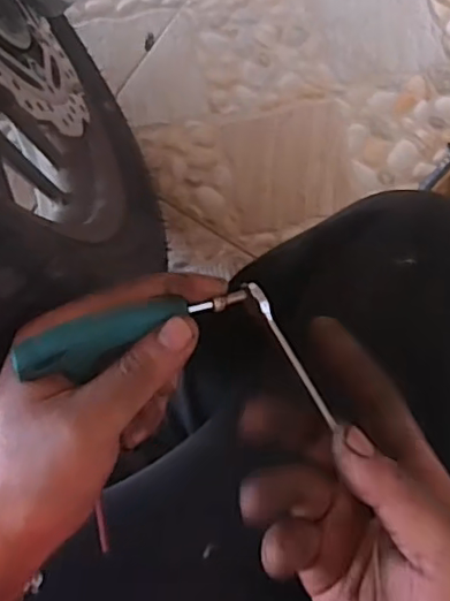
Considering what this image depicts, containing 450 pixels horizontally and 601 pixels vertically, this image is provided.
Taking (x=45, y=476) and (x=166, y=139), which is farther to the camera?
(x=166, y=139)

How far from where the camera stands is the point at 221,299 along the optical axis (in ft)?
1.007

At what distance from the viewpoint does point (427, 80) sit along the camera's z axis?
0.697 meters

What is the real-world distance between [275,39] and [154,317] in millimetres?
519

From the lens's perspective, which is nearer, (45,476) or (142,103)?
(45,476)

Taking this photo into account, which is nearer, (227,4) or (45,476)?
(45,476)

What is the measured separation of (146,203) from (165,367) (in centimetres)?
32.8

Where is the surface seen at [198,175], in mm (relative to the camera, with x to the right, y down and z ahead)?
(-28, -138, 703)

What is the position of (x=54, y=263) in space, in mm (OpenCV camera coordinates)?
(-85, -21, 339)

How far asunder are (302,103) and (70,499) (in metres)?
0.529

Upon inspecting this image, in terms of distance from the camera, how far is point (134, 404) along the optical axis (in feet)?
0.936

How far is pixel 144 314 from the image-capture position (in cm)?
29.2

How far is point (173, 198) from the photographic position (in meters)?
0.702

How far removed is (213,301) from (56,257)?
9.0 centimetres

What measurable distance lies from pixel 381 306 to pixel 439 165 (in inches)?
12.60

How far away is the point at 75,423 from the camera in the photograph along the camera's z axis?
27.6 cm

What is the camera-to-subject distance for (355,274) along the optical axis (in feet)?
1.418

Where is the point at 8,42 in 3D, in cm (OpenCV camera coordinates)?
(-14.2, -17.2, 42.6)

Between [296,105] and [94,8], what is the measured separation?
0.254 metres

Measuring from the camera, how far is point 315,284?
17.50 inches

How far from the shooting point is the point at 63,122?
448 millimetres
